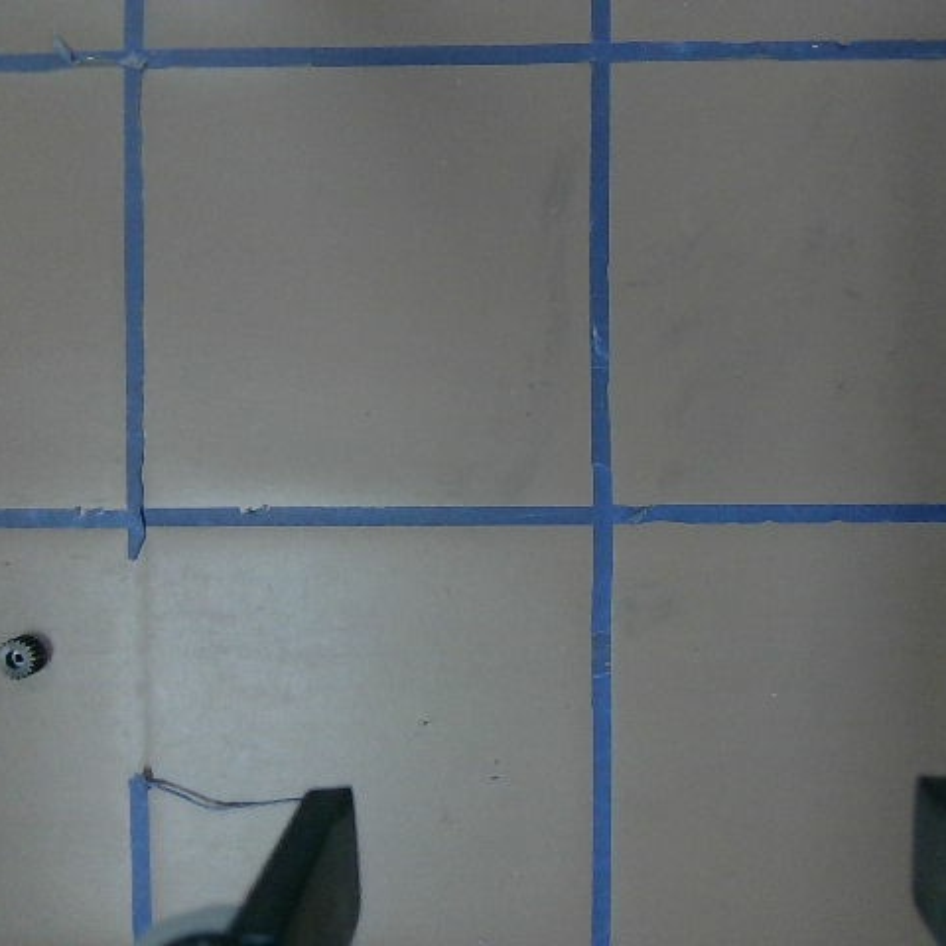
left/right shift for the small dark toothed bearing gear located at 26,655 (inches): left 11.5
